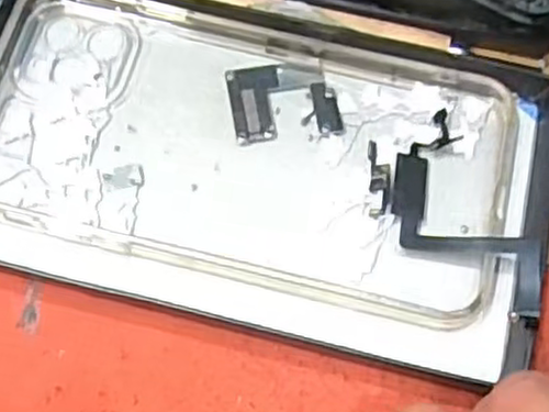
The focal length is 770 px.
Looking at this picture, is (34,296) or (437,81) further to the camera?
(437,81)

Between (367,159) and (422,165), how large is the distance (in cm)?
1.7

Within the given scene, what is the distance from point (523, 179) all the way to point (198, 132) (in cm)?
10.1

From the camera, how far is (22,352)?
21.9cm

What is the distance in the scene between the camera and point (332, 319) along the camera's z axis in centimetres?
22.1

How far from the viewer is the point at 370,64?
250 mm

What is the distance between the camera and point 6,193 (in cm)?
23.0

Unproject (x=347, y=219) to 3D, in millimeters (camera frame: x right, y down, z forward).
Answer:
(22, 4, 231)

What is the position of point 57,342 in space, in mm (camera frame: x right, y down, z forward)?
(-63, 40, 221)

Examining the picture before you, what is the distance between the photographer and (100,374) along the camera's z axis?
21.8 centimetres

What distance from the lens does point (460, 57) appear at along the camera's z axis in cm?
24.6

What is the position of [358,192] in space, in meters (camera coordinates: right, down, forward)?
(0.025, -0.004, 0.234)

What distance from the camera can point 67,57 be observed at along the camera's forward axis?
0.818 ft

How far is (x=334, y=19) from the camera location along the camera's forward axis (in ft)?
0.794

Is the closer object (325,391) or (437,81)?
(325,391)

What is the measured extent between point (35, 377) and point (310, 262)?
86mm

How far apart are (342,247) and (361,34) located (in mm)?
68

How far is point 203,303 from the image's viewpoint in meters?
0.218

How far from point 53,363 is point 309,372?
74 millimetres

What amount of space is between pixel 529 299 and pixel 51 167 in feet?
0.474
